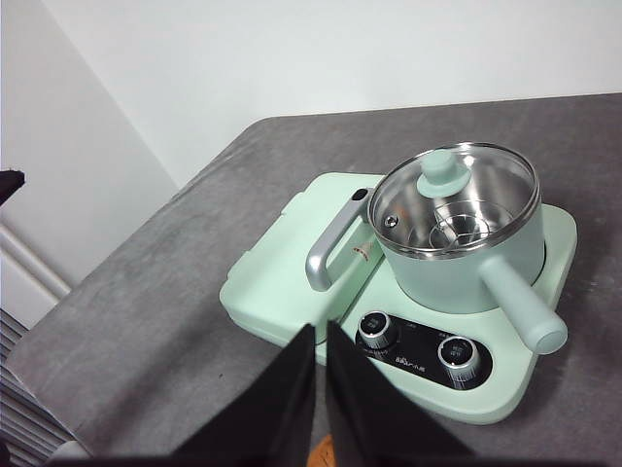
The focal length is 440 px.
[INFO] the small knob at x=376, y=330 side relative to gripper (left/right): right
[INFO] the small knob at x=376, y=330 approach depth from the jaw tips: 259 millimeters
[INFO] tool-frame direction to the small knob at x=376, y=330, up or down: down
